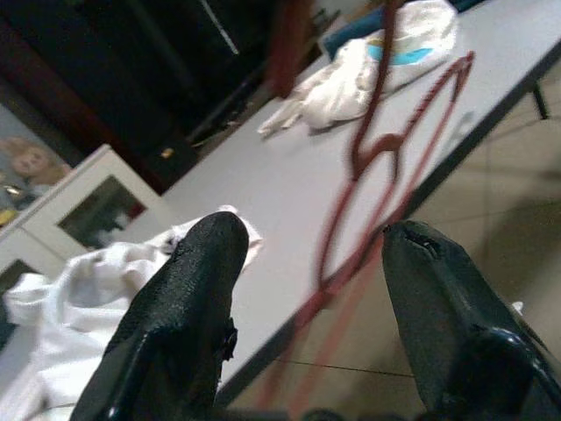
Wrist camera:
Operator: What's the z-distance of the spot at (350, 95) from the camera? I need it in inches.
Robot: 18.8 inches.
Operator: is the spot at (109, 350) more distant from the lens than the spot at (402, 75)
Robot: Nope.
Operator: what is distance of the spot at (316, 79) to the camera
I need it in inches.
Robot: 24.0 inches.
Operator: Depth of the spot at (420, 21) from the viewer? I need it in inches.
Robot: 19.6 inches.
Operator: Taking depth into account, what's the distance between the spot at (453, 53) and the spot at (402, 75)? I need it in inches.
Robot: 2.6 inches.
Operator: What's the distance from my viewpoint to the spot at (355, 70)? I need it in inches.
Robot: 19.3 inches.
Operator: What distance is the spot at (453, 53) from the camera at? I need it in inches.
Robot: 17.3 inches.
